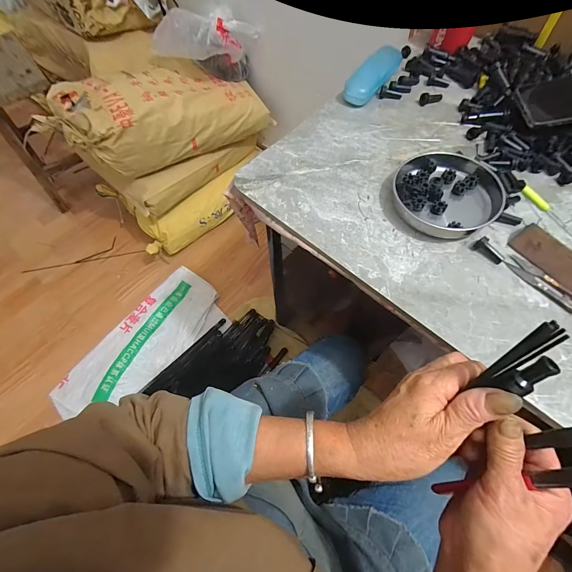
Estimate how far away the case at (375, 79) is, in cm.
54.0
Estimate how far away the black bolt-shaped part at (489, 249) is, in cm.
38.6
